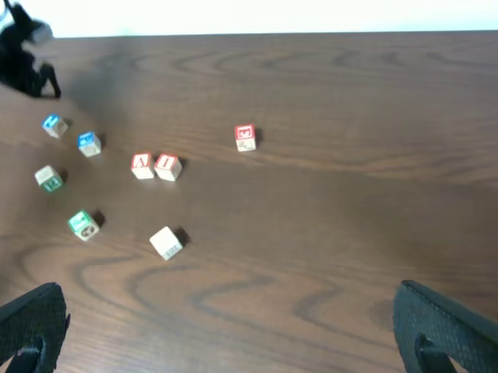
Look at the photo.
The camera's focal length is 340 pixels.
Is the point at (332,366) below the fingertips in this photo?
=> yes
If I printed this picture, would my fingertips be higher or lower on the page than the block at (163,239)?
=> lower
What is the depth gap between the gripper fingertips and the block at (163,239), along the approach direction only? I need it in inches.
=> 12.9 inches
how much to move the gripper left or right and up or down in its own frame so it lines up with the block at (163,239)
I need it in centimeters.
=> 8.8 centimeters left, 19.7 centimeters down
